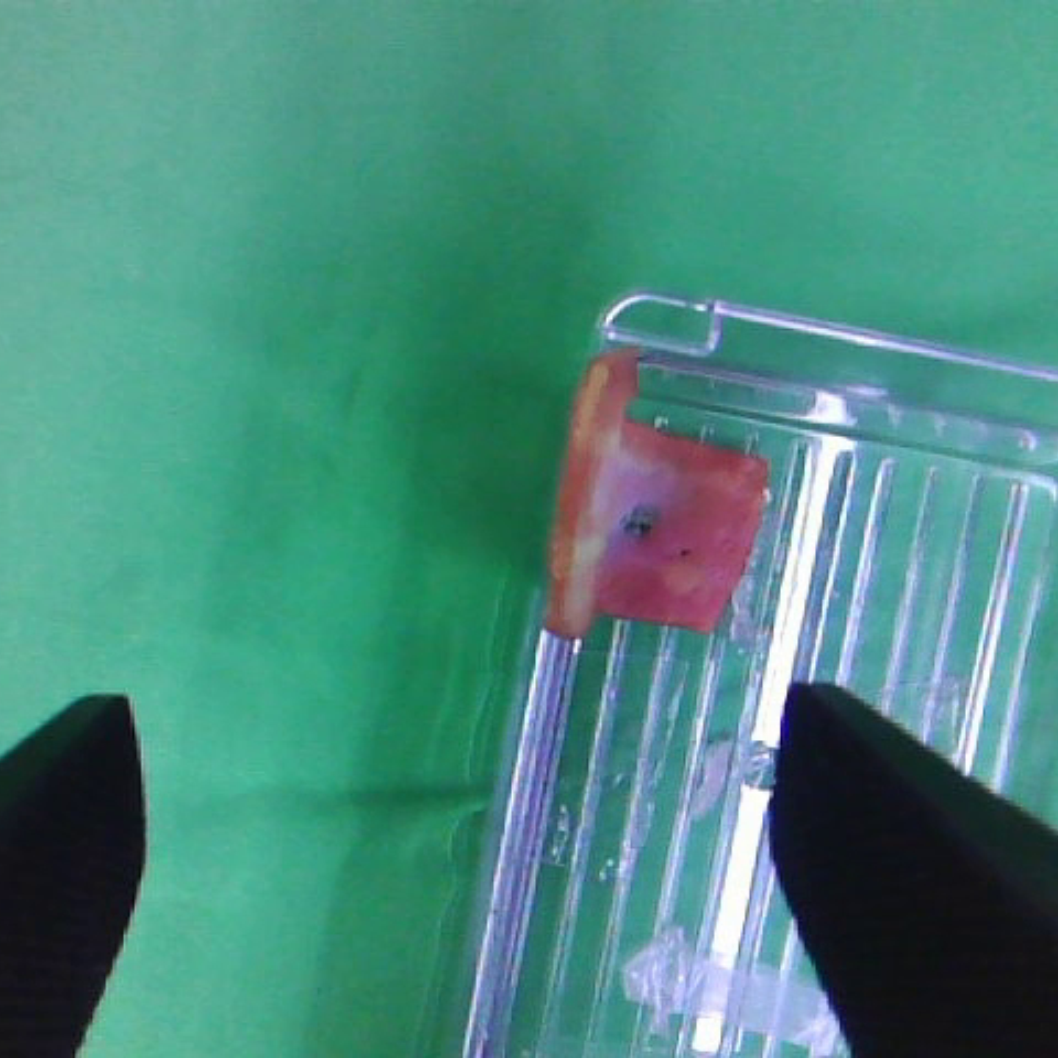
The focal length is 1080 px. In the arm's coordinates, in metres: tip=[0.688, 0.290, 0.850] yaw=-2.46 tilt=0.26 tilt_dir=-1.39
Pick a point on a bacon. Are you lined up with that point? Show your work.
Bacon: pixel (657, 543)
Where the gripper would land: (373, 550)
Gap right in the image ≈ 0.064 m
Gap up in the image ≈ 0.002 m
Image right, in the arm's axes = (cos(yaw), sin(yaw)) = (cos(-2.46), sin(-2.46)) = (-0.777, -0.630)
Image up, in the arm's axes = (-sin(yaw), cos(yaw)) = (0.630, -0.777)
Move = gap right · image right + gap up · image up = 0.064 · (-0.777, -0.630) + 0.002 · (0.630, -0.777) = (-0.048, -0.042) m
New position = tip + move = (0.688, 0.290) + (-0.048, -0.042) = (0.640, 0.248) m
Length of the move = √((-0.048)² + (-0.042)²) = 0.064 m
Lined up (within 0.02 m)? 0.064 ≥ 0.02, so no
